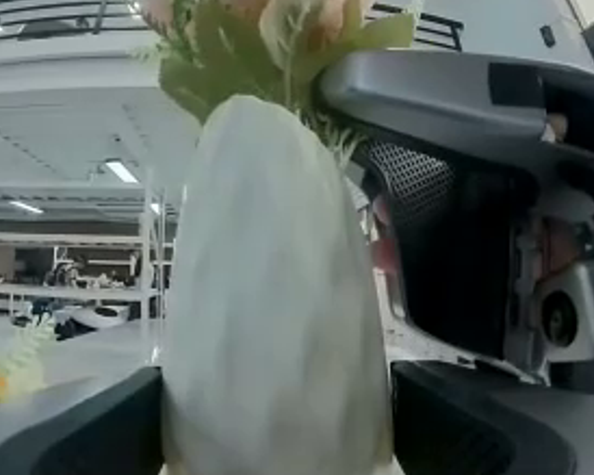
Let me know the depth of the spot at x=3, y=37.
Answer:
2.23 meters
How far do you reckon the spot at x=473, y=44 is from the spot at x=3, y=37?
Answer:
5.09 meters
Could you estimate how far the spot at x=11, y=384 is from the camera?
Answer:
0.13 meters
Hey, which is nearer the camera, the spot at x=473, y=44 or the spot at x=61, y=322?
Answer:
the spot at x=61, y=322
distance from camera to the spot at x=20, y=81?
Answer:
2.00 meters
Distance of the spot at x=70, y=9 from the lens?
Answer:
2.40 meters
